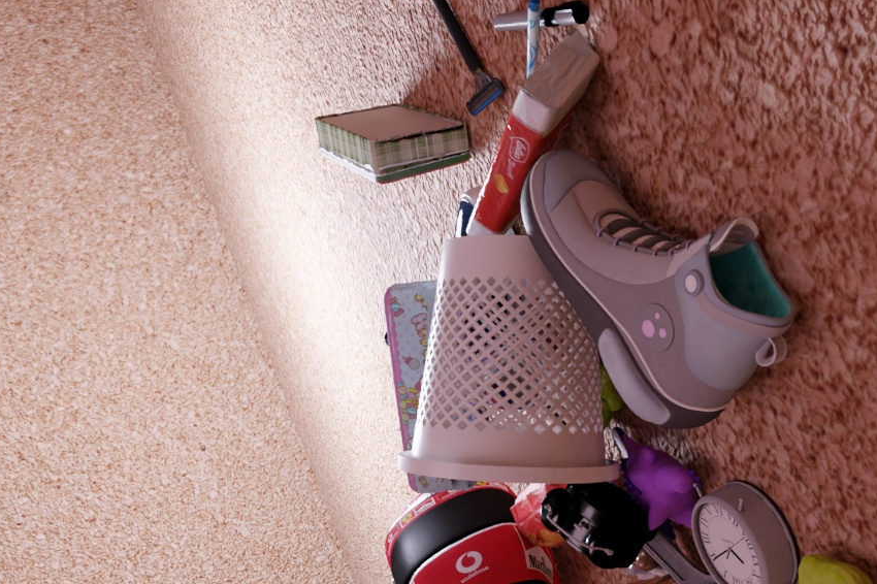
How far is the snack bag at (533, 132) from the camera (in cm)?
81.8
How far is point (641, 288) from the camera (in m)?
0.65
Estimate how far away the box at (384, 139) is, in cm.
106.1
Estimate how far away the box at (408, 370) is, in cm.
95.4
